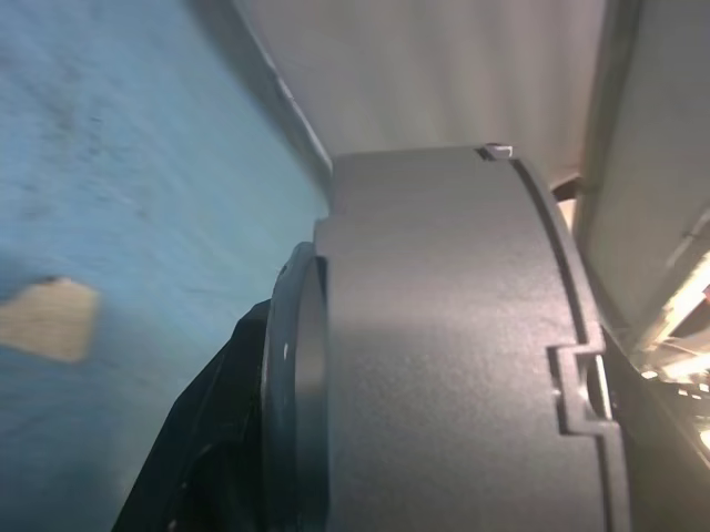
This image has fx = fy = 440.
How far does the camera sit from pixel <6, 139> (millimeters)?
125 mm.
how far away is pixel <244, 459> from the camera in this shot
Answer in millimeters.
61 mm.
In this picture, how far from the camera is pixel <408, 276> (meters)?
0.06 m.
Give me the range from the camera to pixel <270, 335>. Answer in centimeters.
7 cm.
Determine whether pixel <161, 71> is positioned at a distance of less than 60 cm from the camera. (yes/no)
Yes.
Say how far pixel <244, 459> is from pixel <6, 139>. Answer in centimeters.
13 cm.
